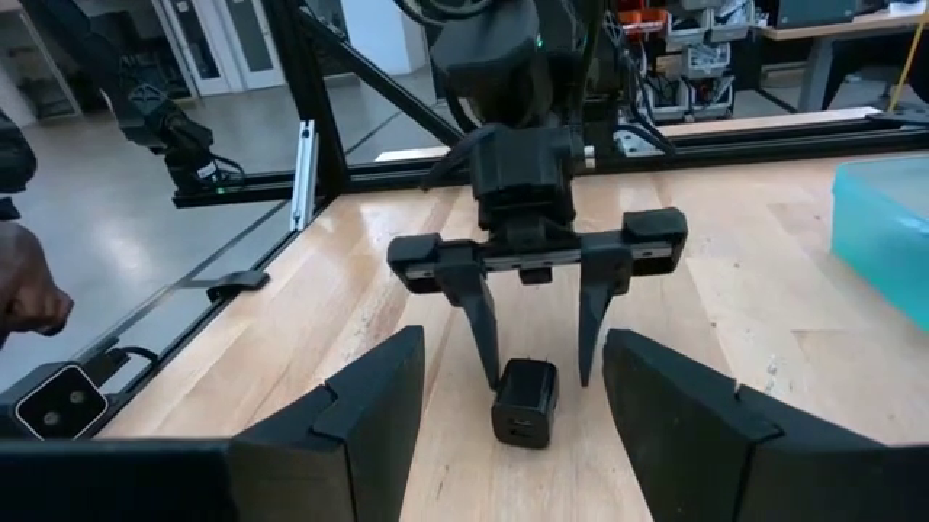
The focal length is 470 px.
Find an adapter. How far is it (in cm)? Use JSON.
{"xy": [526, 399], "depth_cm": 25.4}
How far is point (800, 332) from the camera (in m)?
0.30
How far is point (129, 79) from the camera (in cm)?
60.9
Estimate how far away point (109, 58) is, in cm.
58.2
